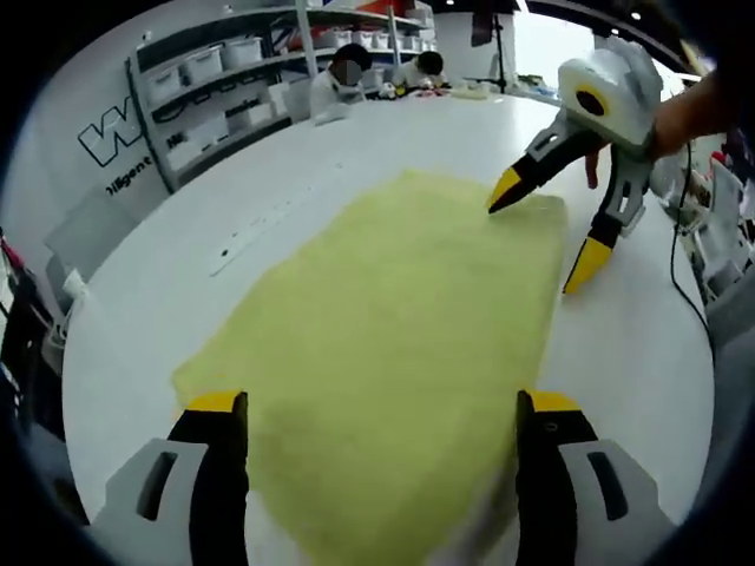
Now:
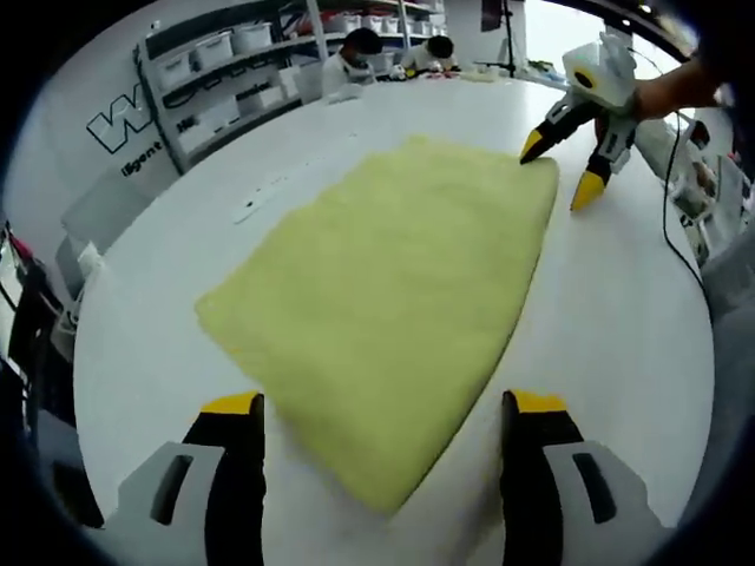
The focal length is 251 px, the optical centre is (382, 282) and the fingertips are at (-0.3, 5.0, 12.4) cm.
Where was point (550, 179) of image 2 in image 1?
[556, 223]
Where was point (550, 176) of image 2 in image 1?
[555, 218]
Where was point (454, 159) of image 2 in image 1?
[448, 200]
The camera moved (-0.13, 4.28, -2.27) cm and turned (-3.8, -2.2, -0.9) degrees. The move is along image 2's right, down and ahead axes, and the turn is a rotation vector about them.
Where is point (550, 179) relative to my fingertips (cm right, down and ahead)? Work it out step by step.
Same point in image 1: (556, 223)
Lens distortion: too large to triangulate
Depth ≈ 21.0 cm
Right of the camera ≈ 18.2 cm
Down from the camera ≈ -11.1 cm
Offset = (right, down, depth) - fingertips = (18.2, -11.1, 21.0) - (-0.3, 5.0, 12.4) = (18.5, -16.1, 8.6) cm
Would closing now pinch that exact spot? no
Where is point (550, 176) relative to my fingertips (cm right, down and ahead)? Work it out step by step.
Same point in image 1: (555, 218)
Lens distortion: too large to triangulate
Depth ≈ 21.4 cm
Right of the camera ≈ 18.6 cm
Down from the camera ≈ -11.7 cm
Offset = (right, down, depth) - fingertips = (18.6, -11.7, 21.4) - (-0.3, 5.0, 12.4) = (18.9, -16.7, 9.0) cm
Would closing now pinch that exact spot? no
